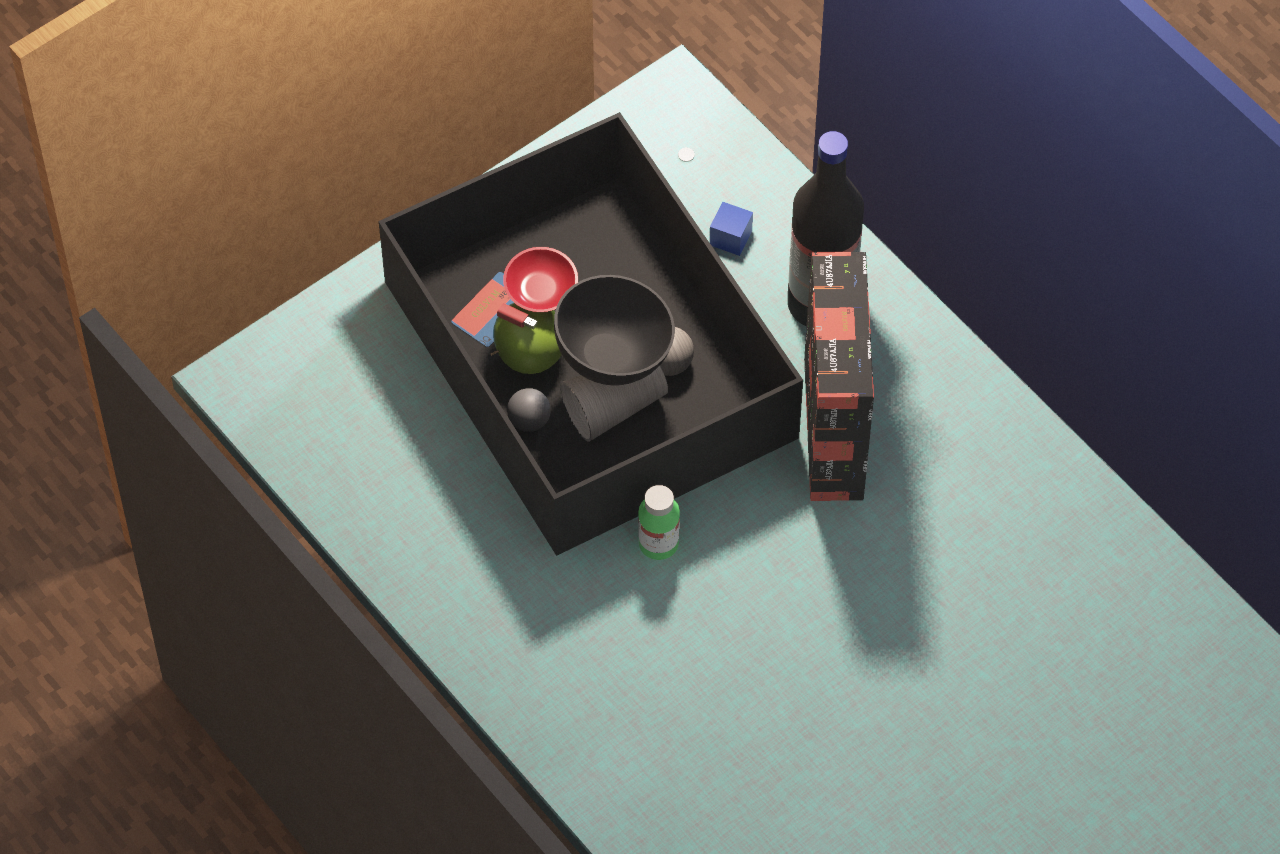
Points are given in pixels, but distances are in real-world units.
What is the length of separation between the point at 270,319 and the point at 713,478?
53.0 centimetres

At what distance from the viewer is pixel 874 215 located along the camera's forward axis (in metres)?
4.821

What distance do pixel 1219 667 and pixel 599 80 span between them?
1.531 m

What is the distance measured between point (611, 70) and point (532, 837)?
1.736m

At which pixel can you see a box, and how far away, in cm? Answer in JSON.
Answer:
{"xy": [838, 376], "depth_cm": 392.8}

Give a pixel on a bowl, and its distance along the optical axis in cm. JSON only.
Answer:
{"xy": [613, 329], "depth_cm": 412.3}

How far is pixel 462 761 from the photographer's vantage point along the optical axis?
373.2 centimetres

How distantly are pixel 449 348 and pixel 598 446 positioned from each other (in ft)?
0.637

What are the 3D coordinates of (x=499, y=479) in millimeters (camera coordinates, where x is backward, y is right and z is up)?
(-4110, -152, -57)

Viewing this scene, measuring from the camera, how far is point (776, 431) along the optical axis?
13.439ft

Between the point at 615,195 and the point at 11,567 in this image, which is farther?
the point at 11,567

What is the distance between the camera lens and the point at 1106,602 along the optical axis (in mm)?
4032

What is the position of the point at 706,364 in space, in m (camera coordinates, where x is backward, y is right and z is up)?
(-4.182, 0.073, 0.069)

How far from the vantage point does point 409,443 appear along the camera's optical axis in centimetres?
413.3

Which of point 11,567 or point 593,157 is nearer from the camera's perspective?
point 593,157

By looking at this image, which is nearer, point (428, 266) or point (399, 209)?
point (428, 266)

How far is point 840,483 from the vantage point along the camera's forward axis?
406.4 centimetres

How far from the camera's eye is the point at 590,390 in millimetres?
4084

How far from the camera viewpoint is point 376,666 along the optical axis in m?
3.798
